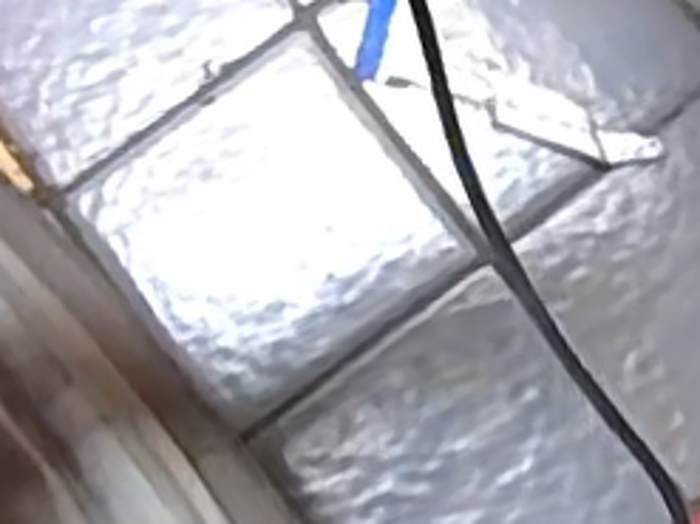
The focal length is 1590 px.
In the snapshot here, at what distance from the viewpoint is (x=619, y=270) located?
749 millimetres

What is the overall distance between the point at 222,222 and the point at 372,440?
0.429 ft

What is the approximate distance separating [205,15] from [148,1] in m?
0.03

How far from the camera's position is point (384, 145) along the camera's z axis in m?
0.77

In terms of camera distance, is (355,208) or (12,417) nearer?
(12,417)

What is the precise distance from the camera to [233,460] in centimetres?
65.4

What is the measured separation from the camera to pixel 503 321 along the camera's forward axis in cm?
75.3

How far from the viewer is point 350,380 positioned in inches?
29.88

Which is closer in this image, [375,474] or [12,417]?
[12,417]

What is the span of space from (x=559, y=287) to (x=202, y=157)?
0.617 feet

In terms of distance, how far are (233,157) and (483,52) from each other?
134mm

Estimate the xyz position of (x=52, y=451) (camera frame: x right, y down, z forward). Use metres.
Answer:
(-0.115, 0.073, 0.629)

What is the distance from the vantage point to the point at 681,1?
77.8cm

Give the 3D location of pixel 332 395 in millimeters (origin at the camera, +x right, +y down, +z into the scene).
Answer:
(-8, 63, 759)

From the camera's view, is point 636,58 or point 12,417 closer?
point 12,417

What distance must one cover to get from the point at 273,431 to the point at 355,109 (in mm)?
162

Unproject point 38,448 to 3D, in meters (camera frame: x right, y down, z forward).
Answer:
(-0.120, 0.072, 0.630)

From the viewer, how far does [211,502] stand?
61.6 cm

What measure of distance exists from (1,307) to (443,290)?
215mm

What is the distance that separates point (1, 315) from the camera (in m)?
0.65

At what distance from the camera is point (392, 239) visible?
768mm
